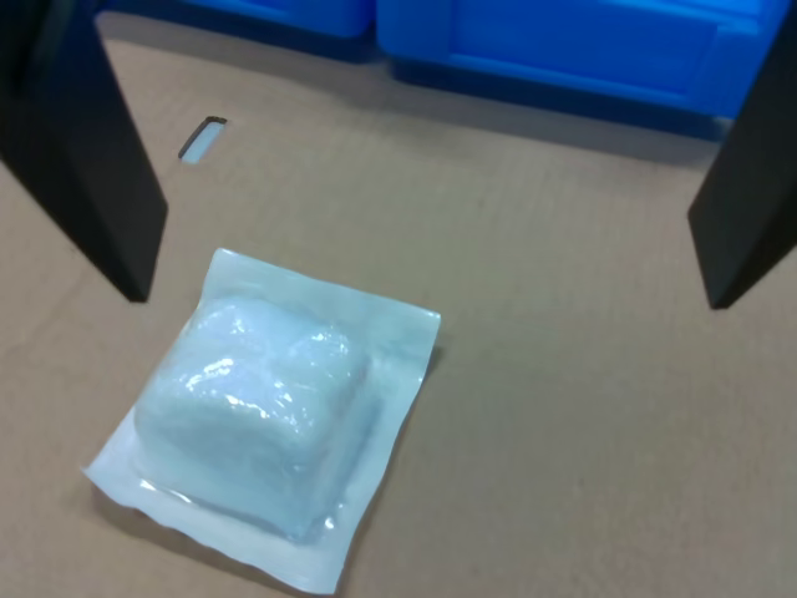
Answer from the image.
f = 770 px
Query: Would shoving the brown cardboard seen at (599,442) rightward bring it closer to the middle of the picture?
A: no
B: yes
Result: A
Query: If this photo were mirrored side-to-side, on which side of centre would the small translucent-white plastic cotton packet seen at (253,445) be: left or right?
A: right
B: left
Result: A
